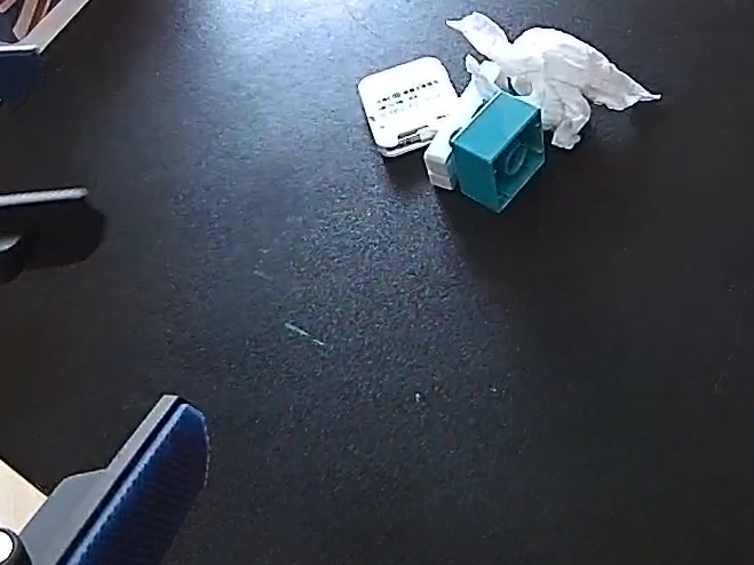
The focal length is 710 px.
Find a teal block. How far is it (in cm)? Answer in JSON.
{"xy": [499, 151], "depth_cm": 24.9}
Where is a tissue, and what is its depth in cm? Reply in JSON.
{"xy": [563, 73], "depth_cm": 27.5}
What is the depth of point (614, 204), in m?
0.27
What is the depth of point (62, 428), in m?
0.23
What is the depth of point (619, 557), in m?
0.19
